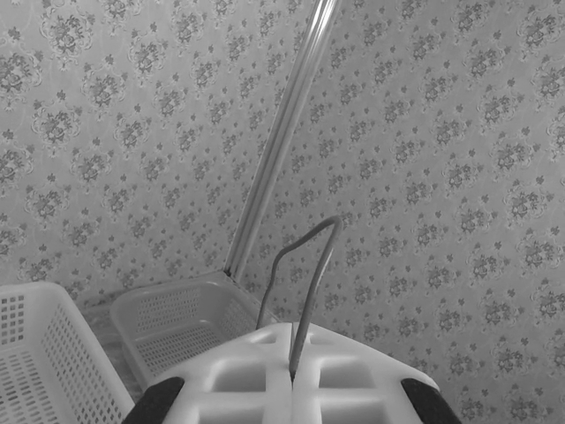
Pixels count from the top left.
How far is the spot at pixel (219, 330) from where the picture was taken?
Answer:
74.1 cm.
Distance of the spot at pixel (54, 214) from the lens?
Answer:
56.5 cm.
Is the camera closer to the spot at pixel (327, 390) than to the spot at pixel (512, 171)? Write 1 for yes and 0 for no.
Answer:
1
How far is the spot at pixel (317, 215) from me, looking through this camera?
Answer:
84.7 cm.
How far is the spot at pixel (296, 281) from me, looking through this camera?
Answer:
89.9 cm.
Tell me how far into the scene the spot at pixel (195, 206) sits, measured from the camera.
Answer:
79.7 cm.
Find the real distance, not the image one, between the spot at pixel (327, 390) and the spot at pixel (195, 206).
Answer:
77.0 cm.
